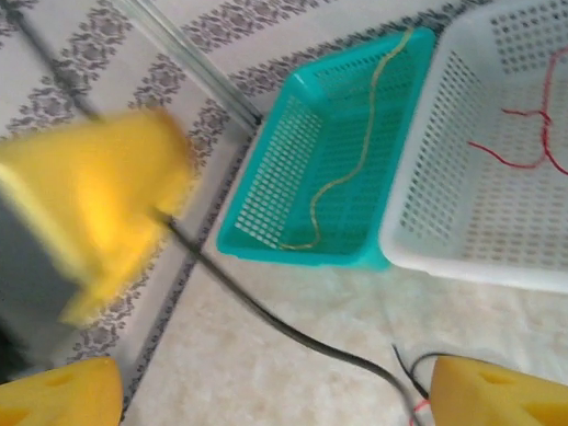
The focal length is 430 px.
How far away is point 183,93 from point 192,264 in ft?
1.144

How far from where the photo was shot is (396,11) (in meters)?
0.615

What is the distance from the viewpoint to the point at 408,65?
61.6 cm

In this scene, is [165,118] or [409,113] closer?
[165,118]

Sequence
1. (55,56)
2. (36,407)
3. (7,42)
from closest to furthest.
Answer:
1. (36,407)
2. (7,42)
3. (55,56)

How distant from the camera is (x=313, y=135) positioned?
0.744m

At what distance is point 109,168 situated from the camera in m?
0.094

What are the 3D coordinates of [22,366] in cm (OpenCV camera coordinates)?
(-7.3, 4.3, 11.8)

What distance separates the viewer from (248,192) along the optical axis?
0.653 meters

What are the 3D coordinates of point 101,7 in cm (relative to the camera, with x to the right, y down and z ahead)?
(-31.8, -35.9, 73.9)

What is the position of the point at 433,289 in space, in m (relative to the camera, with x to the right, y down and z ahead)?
(0.171, 0.088, 0.497)

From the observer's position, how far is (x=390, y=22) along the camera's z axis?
0.635 m

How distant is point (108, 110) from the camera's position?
29.68 inches

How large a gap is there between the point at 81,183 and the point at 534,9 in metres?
0.567

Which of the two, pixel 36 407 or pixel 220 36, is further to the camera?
pixel 220 36

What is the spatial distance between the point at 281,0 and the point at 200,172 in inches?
14.84

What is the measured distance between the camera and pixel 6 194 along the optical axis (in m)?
0.090

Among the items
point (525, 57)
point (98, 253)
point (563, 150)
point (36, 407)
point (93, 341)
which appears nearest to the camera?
point (36, 407)

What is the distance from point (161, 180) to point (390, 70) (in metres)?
0.603

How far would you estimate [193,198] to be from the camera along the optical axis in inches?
35.10

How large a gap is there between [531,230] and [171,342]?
1.874 ft

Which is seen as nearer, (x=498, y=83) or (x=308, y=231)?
(x=498, y=83)
